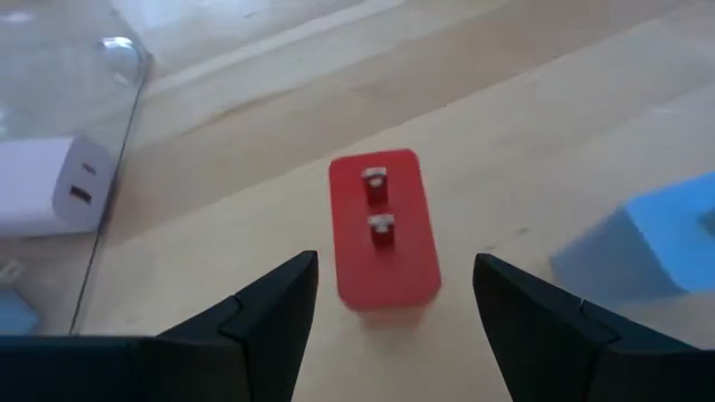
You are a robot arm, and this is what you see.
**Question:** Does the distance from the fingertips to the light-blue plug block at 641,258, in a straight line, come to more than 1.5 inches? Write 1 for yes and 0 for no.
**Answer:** 1

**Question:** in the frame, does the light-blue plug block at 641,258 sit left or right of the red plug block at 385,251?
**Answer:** Right.

